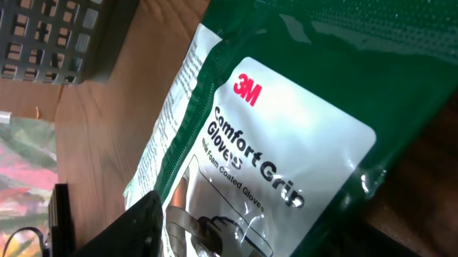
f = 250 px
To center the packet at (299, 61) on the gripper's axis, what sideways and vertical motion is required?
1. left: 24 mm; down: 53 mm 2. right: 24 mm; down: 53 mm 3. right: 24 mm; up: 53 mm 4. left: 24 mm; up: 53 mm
3
